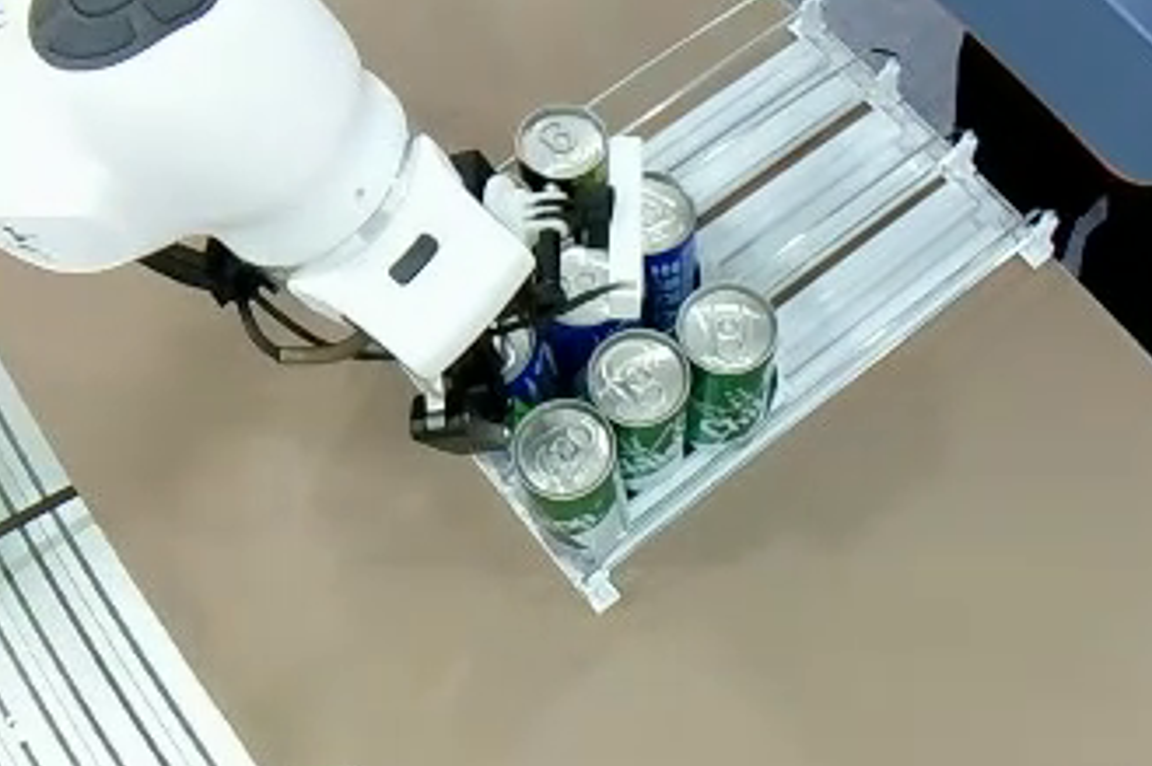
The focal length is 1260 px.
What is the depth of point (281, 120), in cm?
39.1
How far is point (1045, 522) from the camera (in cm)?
74.6
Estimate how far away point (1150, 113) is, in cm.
54.4
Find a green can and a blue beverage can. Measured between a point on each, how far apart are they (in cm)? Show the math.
Green can: pixel (561, 445), depth ≈ 61.6 cm
Blue beverage can: pixel (530, 369), depth ≈ 64.8 cm
Difference in the image plane ≈ 4.5 cm
Depth difference = 64.8 - 61.6 = 3.2 cm
Straight-line distance = sqrt(difference in the image plane^2 + depth difference^2) = sqrt(4.5^2 + 3.2^2) = 5.5 cm
